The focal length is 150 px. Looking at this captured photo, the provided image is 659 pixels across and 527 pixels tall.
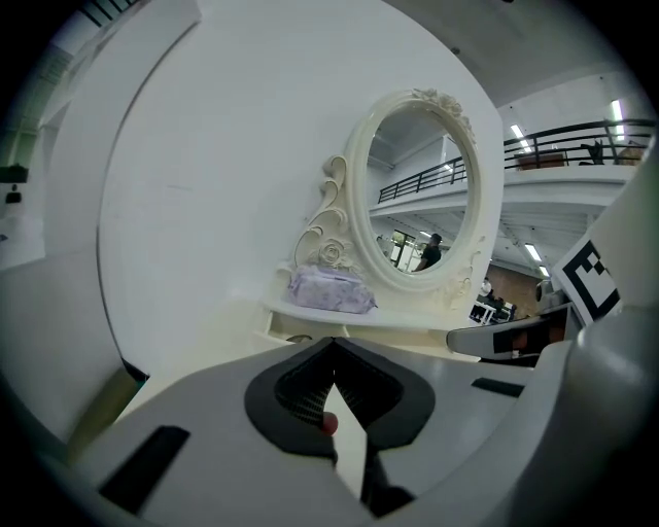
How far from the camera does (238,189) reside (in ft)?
1.110

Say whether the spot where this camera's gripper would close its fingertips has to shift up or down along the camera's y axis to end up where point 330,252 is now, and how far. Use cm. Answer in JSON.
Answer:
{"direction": "up", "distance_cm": 7.6}

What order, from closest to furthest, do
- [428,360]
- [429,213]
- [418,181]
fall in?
[428,360] < [429,213] < [418,181]

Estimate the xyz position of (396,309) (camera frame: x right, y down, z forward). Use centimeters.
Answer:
(20.0, 14.2, 44.1)

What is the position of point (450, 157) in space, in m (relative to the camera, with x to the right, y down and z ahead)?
(3.218, -2.821, 3.105)

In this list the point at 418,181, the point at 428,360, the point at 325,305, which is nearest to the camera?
the point at 428,360

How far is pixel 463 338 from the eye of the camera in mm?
116

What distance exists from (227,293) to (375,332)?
1.424 feet

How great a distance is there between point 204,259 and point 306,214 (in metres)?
0.306

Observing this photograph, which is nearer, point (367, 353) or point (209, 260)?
point (367, 353)

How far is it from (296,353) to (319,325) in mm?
217

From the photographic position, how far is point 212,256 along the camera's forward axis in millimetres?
360

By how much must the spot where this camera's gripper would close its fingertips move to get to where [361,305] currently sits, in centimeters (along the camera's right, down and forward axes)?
(5.3, 3.1, 18.8)

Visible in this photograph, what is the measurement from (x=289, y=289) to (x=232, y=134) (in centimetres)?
43.0

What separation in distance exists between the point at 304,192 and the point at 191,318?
20.21 inches

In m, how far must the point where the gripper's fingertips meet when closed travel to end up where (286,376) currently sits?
0.057

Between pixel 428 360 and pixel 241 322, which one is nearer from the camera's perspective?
pixel 428 360

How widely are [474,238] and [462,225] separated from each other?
2.60 inches

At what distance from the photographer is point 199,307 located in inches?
14.84

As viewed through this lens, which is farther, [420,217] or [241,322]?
[420,217]

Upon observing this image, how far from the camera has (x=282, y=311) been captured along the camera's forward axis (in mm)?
251

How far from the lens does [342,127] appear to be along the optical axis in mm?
334

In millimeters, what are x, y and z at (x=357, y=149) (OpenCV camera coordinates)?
(64, -268, 319)

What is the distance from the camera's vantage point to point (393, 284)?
1.355 ft

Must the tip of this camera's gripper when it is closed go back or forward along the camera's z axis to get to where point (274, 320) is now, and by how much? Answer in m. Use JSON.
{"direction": "forward", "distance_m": 0.165}

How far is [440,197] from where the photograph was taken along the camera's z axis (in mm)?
3226

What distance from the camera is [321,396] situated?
0.281 feet
